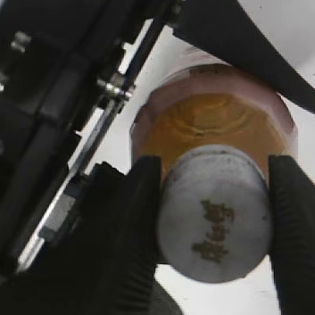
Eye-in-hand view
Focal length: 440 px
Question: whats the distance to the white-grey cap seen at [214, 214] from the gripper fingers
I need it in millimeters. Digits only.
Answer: 20

